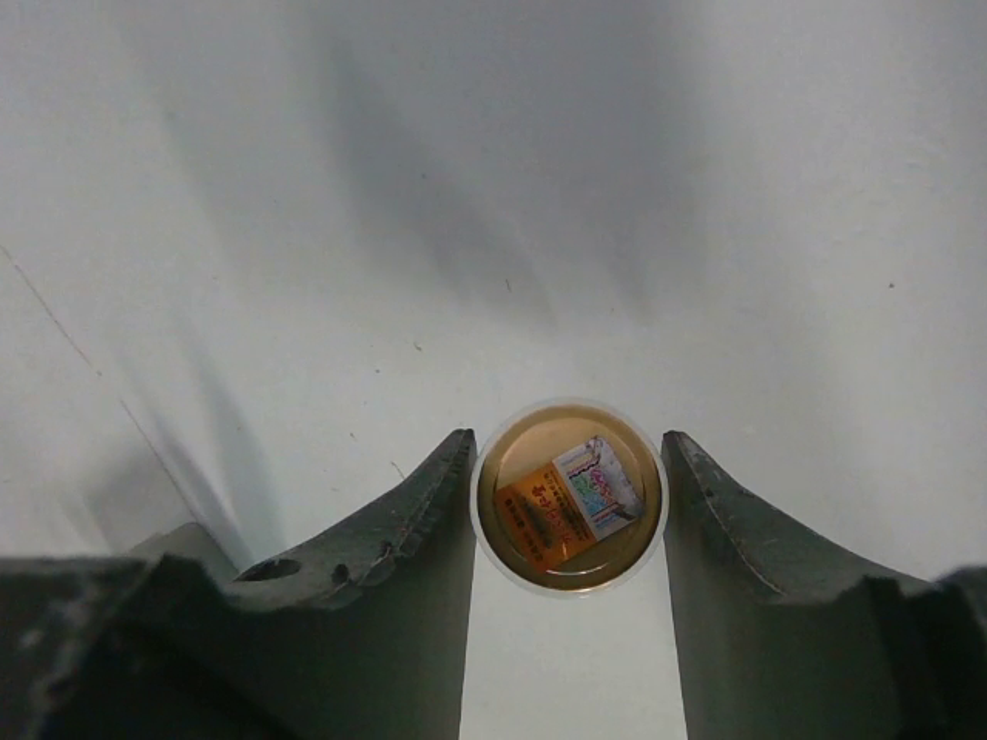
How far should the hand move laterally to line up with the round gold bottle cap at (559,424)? Approximately 0.3 centimeters left.
